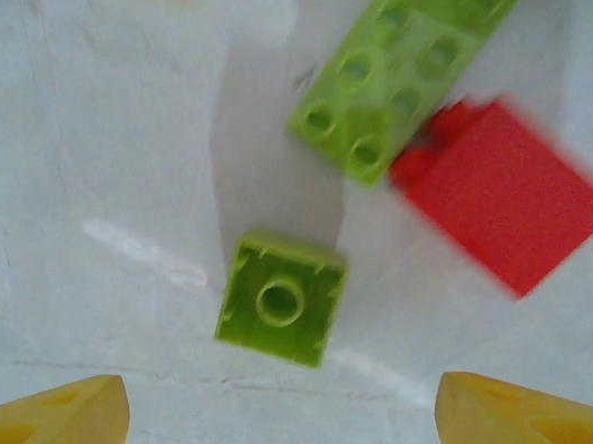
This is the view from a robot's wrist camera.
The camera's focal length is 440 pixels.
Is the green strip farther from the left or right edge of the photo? left
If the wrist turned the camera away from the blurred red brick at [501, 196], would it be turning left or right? left
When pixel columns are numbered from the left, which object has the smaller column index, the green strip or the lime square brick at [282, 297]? the lime square brick
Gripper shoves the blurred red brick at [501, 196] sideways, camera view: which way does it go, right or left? right
